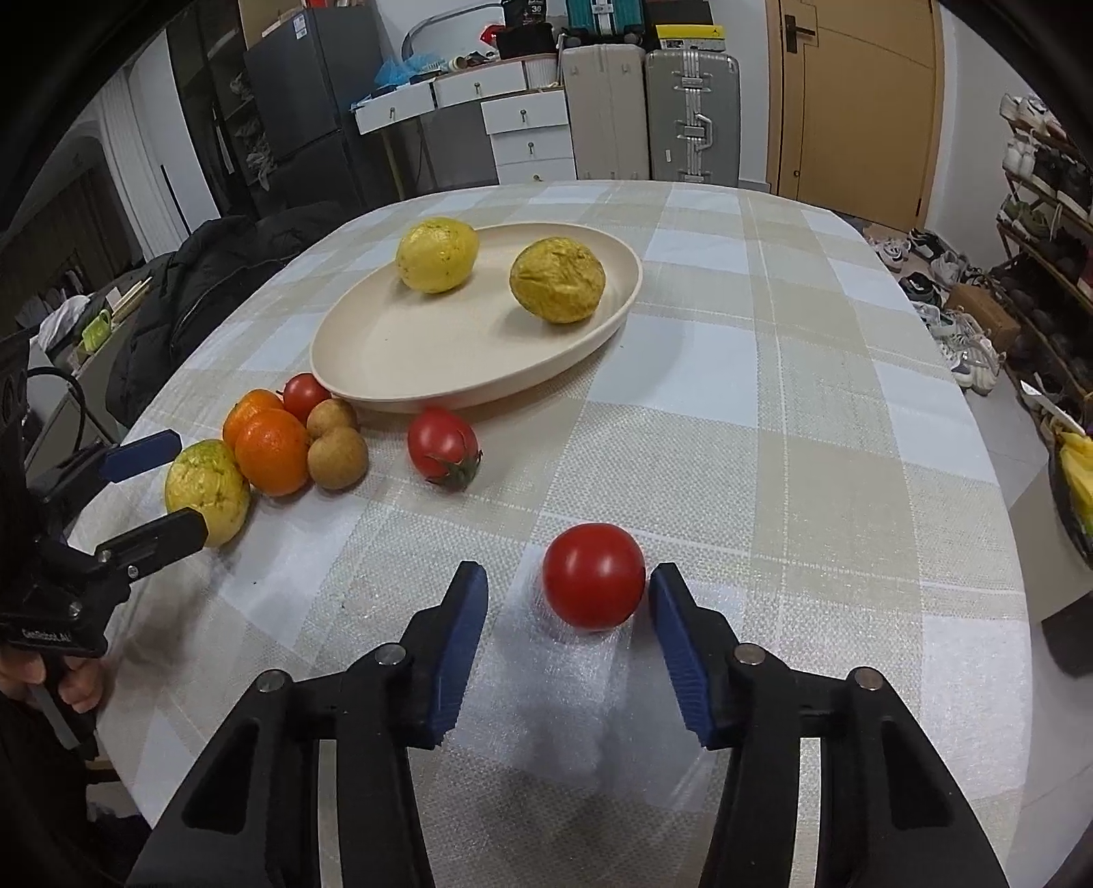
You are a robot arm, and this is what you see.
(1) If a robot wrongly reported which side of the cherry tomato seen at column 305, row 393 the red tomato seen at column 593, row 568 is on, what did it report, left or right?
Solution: Left.
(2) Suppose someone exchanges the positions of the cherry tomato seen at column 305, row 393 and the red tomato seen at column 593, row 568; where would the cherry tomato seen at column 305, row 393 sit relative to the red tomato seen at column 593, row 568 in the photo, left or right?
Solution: Right.
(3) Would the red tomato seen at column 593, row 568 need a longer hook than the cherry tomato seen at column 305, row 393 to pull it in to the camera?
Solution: No.
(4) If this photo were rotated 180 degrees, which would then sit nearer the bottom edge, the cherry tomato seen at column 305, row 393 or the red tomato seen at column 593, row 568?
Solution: The cherry tomato.
